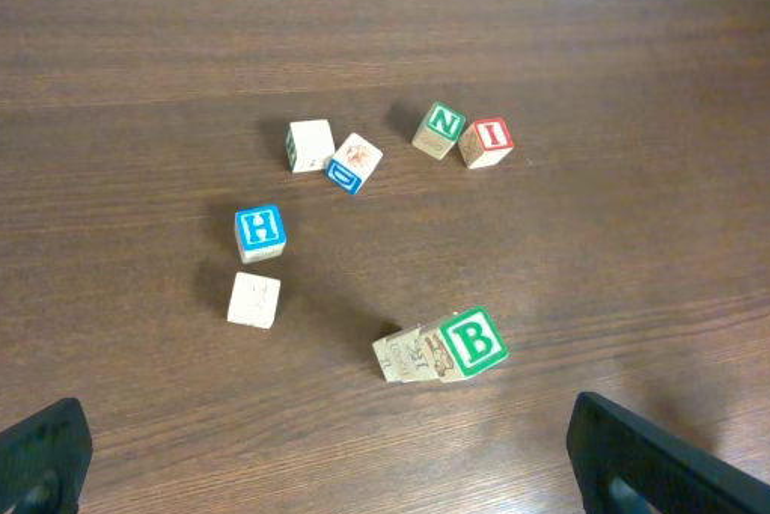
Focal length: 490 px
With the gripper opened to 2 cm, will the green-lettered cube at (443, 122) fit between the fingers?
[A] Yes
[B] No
[B] No
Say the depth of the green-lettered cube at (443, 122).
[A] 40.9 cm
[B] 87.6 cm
[A] 40.9 cm
